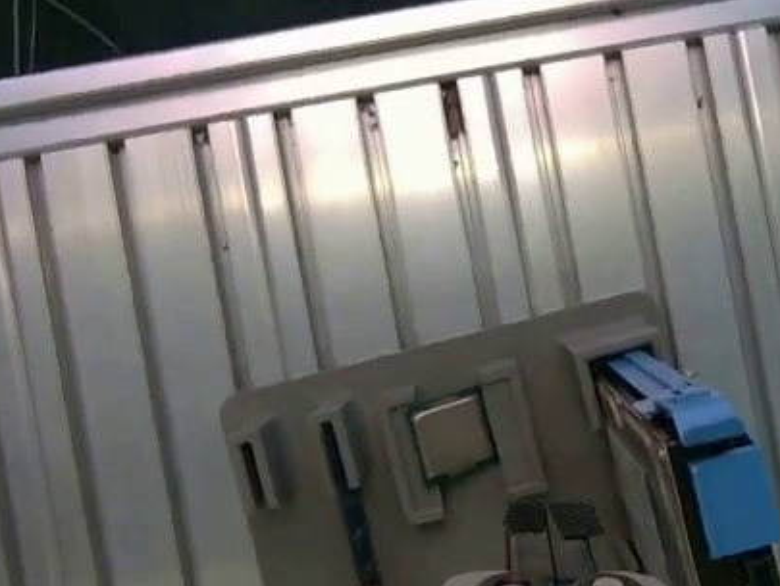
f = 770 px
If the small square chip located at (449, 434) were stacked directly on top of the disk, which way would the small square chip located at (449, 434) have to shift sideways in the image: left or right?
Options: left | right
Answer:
right
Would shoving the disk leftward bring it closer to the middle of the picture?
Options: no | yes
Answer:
yes
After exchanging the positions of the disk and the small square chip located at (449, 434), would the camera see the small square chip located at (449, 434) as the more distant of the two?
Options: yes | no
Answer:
no
